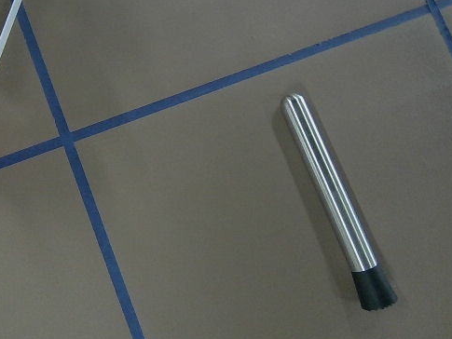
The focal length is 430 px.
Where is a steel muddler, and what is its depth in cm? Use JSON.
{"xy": [337, 196], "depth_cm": 40.8}
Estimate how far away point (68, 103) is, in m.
0.412
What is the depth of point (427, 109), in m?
0.439
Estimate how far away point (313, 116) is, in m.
0.429
